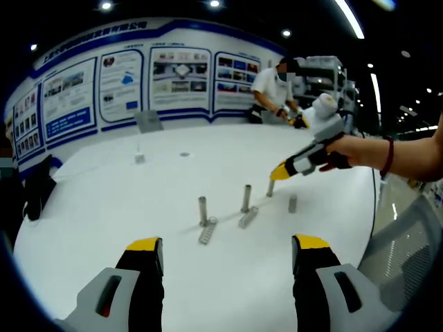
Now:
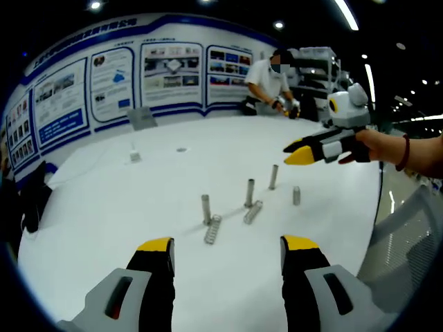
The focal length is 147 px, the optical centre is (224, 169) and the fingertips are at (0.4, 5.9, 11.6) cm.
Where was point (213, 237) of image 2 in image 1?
[208, 238]
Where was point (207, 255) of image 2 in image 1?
[200, 256]
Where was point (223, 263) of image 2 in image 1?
[216, 263]
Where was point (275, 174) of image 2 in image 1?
[273, 182]
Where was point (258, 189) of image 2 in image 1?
[255, 195]
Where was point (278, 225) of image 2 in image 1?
[274, 231]
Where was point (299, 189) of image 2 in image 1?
[296, 197]
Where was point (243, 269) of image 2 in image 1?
[234, 270]
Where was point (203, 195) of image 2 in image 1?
[200, 197]
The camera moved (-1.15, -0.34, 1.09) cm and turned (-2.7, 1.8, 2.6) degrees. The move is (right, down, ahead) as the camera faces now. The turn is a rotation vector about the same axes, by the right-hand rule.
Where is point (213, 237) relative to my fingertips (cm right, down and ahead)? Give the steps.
Same point in image 1: (208, 238)
Lens distortion: small
Corrected for the turn = (208, 238) rotated by (2.7, -1.8, -2.6) degrees = (207, 231)
Shift in x = 207 - 213 = -6 px, too small to triangulate
Depth: about 20.5 cm
Right of the camera: about -1.6 cm
Down from the camera: about 10.2 cm
Offset = (right, down, depth) - fingertips = (-1.6, 10.2, 20.5) - (0.4, 5.9, 11.6) = (-2.0, 4.3, 8.9) cm
Between the fingers? no
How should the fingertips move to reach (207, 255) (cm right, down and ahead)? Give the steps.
Same point in image 1: (200, 256)
Lens distortion: too large to triangulate
Depth: about 18.0 cm
Right of the camera: about -2.4 cm
Down from the camera: about 12.1 cm
Offset = (right, down, depth) - fingertips = (-2.4, 12.1, 18.0) - (0.4, 5.9, 11.6) = (-2.8, 6.2, 6.4) cm
Between the fingers? no
